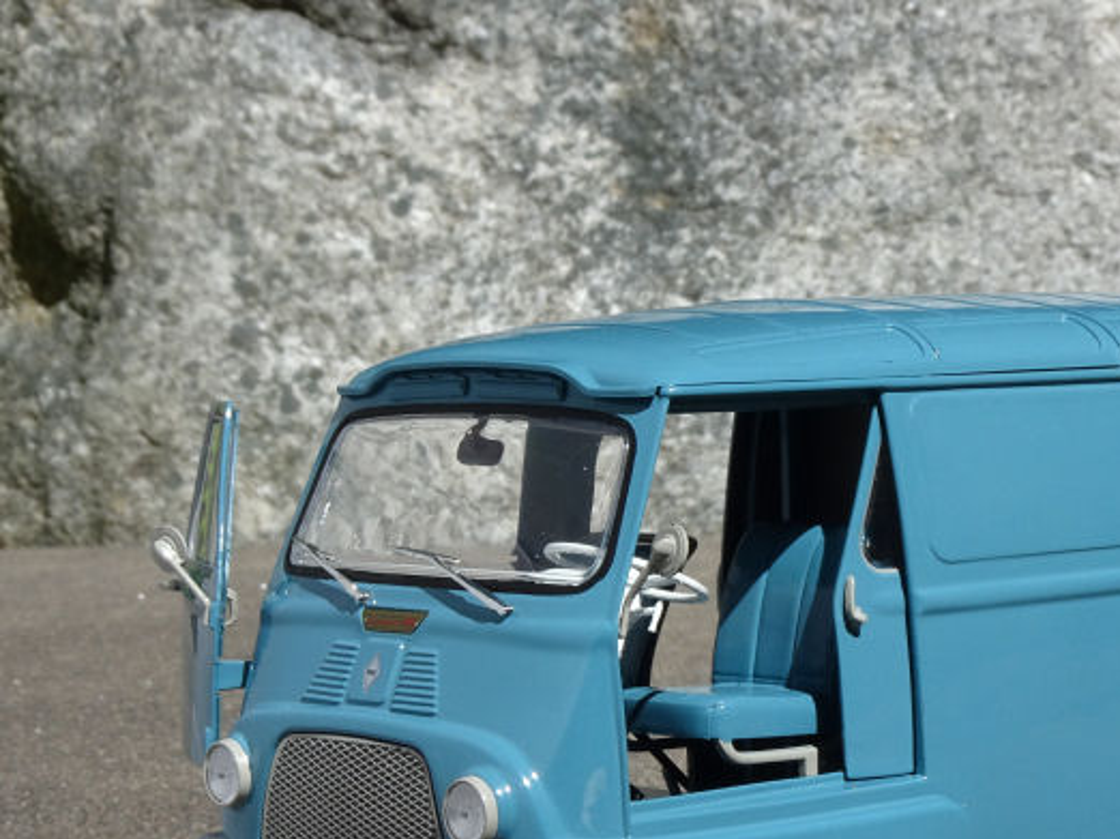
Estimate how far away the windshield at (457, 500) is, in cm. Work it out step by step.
Edge pixels: (314, 487), (615, 513)
Physical size: about 4.1 cm
Size in pixels = sqrt((615 - 314)^2 + (513 - 487)^2) = 302 px
Focal length: about 3170 px
Depth = focal length * physical size / size in pixels = 3170 * 4.1 / 302 = 43.0 cm
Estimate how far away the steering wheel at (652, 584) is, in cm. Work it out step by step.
Edge pixels: (542, 552), (707, 589)
Physical size: about 2.3 cm
Size in pixels = sqrt((707 - 542)^2 + (589 - 552)^2) = 169 px
Depth = focal length * physical size / size in pixels = 3170 * 2.3 / 169 = 43.1 cm
